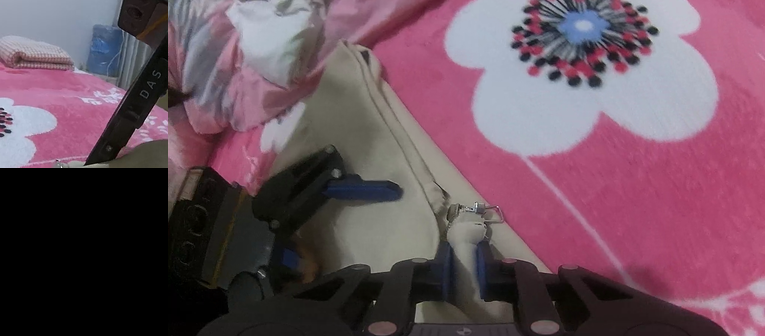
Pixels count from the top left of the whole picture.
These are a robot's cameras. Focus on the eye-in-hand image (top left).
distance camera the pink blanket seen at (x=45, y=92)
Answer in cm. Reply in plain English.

Maybe 47.6 cm.

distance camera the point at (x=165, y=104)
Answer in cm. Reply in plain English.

Maybe 204.4 cm.

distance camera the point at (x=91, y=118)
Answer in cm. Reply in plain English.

Maybe 37.5 cm.

